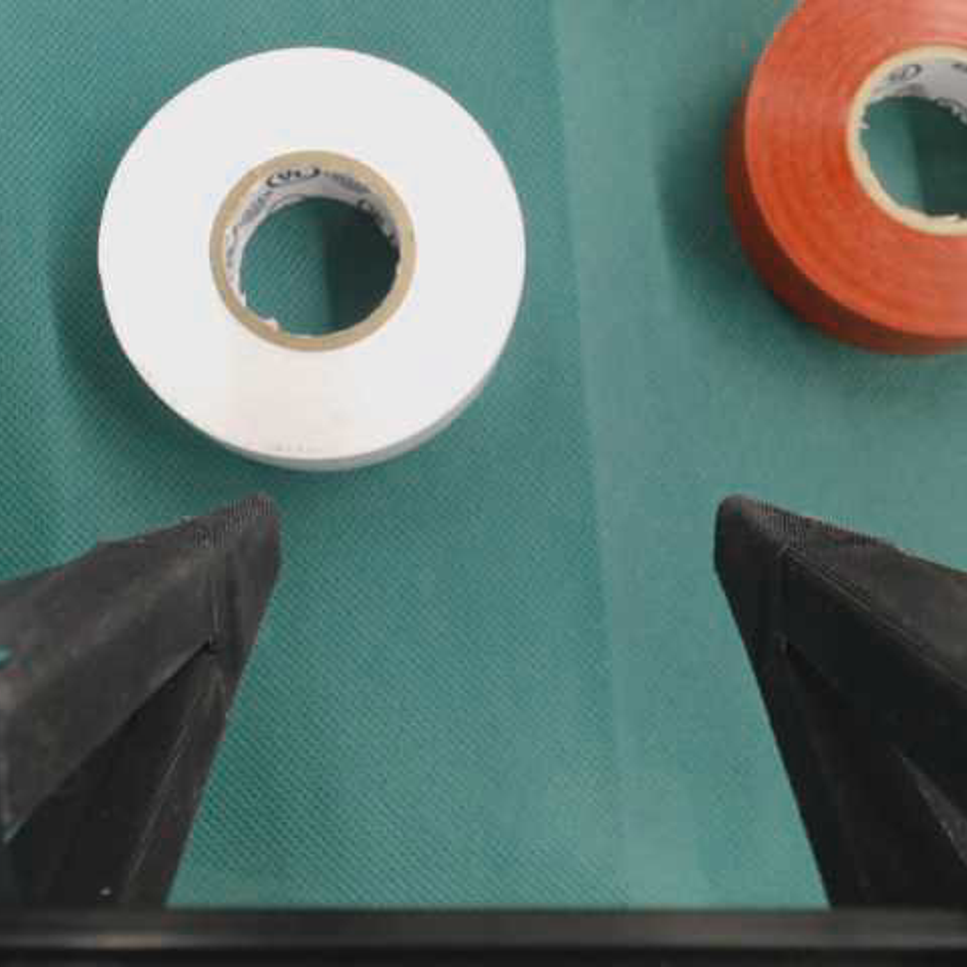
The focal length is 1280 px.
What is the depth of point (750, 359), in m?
0.249
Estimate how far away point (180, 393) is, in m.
0.225
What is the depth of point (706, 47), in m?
0.256
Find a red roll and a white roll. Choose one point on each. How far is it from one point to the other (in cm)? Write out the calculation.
Red roll: pixel (893, 281), depth ≈ 23.1 cm
White roll: pixel (279, 129), depth ≈ 23.0 cm
Offset across the image ≈ 11.4 cm
Depth offset = 23.1 - 23.0 = 0.1 cm
Straight-line distance = √(offset across the image² + depth offset²) = √(11.4² + 0.1²) = 11.4 cm
